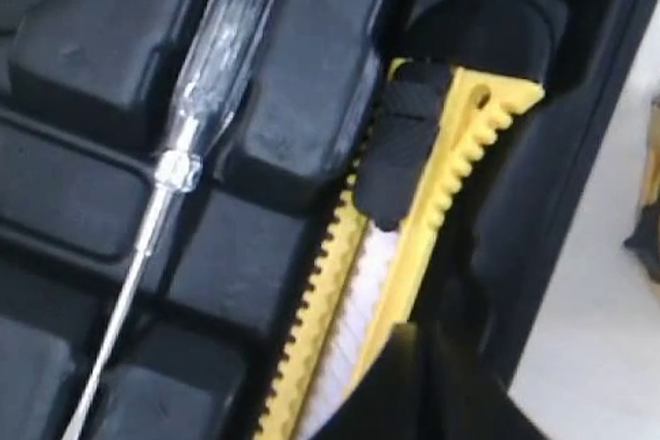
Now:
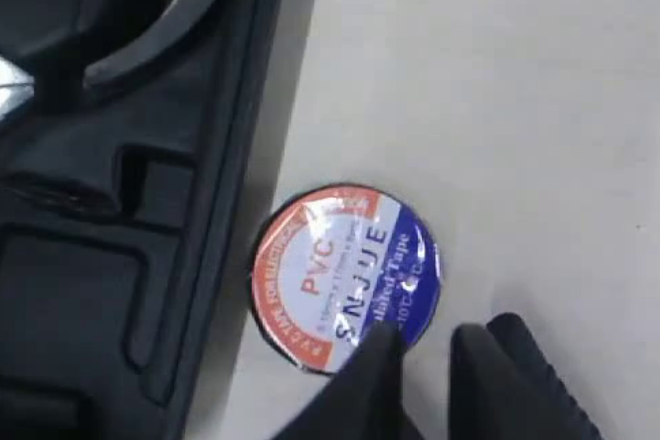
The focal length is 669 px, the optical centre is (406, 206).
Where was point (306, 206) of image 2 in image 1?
out of view
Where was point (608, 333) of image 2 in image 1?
out of view
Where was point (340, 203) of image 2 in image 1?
out of view
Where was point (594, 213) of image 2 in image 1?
out of view
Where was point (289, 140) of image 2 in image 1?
out of view
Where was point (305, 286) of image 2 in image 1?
out of view
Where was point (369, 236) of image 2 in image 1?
out of view
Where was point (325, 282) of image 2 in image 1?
out of view
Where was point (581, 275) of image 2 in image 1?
out of view
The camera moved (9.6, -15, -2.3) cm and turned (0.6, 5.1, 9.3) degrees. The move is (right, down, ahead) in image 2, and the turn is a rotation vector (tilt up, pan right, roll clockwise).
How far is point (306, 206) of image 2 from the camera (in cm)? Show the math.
In image 1: out of view, so can't triangulate
Estimated depth ~ 18.0 cm
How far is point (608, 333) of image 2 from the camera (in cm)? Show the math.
In image 1: out of view, so can't triangulate
Estimated depth ~ 20.7 cm
